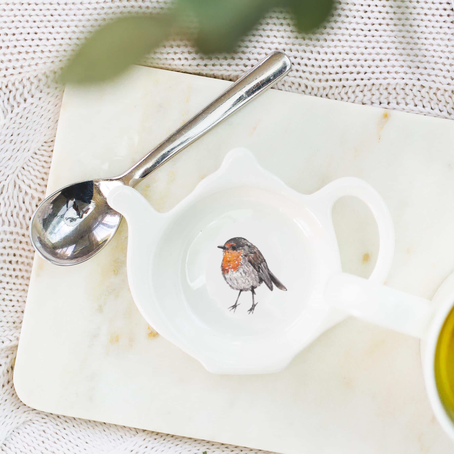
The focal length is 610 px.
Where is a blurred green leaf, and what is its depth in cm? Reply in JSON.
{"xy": [117, 47], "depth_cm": 25.6}
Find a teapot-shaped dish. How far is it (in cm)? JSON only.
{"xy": [241, 264], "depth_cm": 25.1}
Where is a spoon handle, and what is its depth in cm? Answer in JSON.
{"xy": [213, 113], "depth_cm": 24.9}
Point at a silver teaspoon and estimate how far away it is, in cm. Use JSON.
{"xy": [88, 203], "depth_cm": 25.1}
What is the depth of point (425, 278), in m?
0.256
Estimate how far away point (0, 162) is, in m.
0.256
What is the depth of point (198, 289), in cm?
25.5
